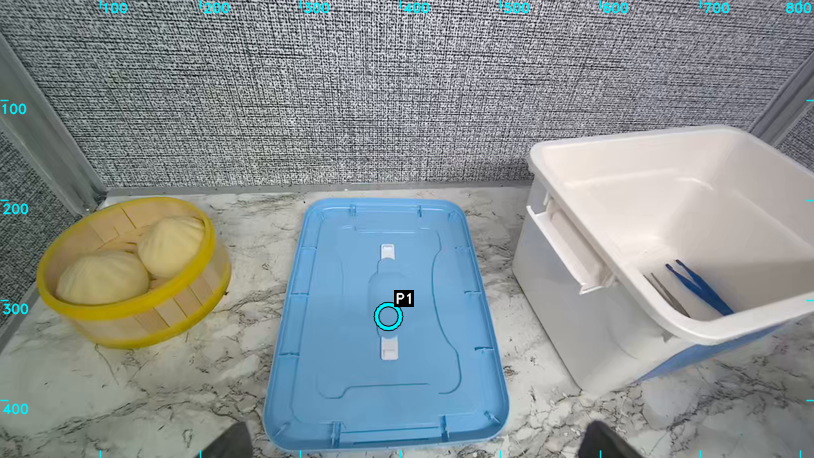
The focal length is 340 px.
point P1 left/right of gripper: left
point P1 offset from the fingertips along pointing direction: 27.1 cm
